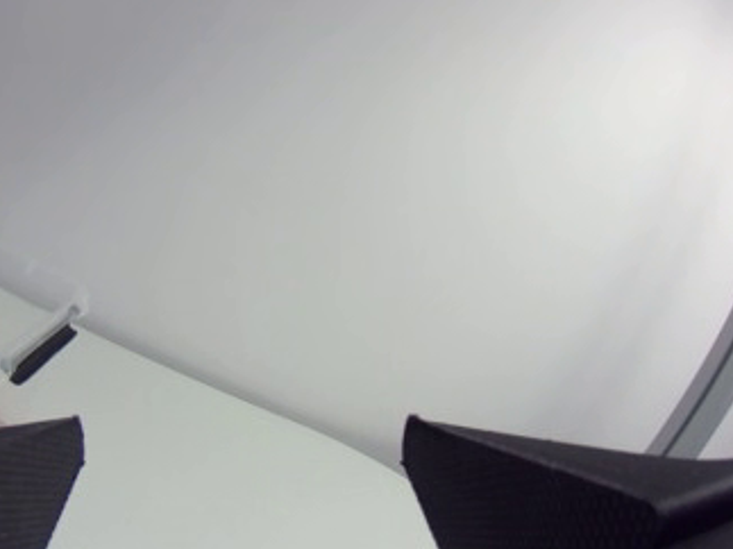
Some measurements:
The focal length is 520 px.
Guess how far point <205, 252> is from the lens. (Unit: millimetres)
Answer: 678
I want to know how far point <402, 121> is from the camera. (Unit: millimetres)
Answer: 663
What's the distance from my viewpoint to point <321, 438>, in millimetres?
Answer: 741
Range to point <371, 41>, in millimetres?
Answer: 628
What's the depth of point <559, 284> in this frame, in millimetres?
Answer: 755
